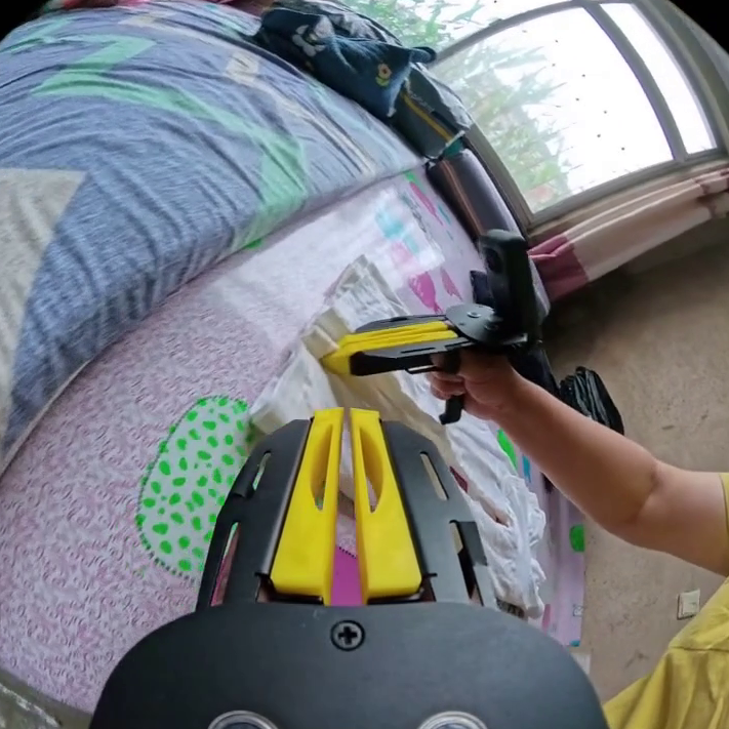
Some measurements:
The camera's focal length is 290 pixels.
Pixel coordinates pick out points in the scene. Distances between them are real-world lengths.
Q1. What's the straight distance from the spot at pixel column 328, row 380 over to the spot at pixel column 220, row 292? A rough figure will do. Answer in a sentence.
A1. The segment joining the spot at pixel column 328, row 380 and the spot at pixel column 220, row 292 has a length of 108 mm.

Q2. Compare the spot at pixel column 220, row 292 with the spot at pixel column 461, row 422: which one is closer to the camera? Answer in a sentence.
A2. Looking at the spot at pixel column 220, row 292 and the spot at pixel column 461, row 422, the camera sits closer to the spot at pixel column 220, row 292.

Q3. How far into the scene is the spot at pixel column 220, row 429, counting from the camera? A rough figure will do. Answer in a sentence.
A3. The image puts the spot at pixel column 220, row 429 at a depth of 162 mm.

Q4. The spot at pixel column 145, row 606 and the spot at pixel column 281, row 502: distance? A rough figure will do. Answer in a sentence.
A4. From the spot at pixel column 145, row 606 to the spot at pixel column 281, row 502 it is 117 mm.

Q5. Can you tell how far the spot at pixel column 340, row 550 is from the camera? A rough figure will do. Answer in a sentence.
A5. From where the picture was taken, the spot at pixel column 340, row 550 is about 182 mm away.

Q6. Is the spot at pixel column 328, row 380 less than 500 mm away from where the picture was taken? Write 1 for yes and 0 for no.
A6. 1

Q7. the depth at the spot at pixel column 145, row 606? A rough figure will do. Answer in a sentence.
A7. The spot at pixel column 145, row 606 sits 84 mm from the camera.

Q8. What's the z-distance of the spot at pixel column 281, row 502 from the camera? A rough figure will do. Answer in a sentence.
A8. In camera coordinates, the spot at pixel column 281, row 502 has a depth of 75 mm.

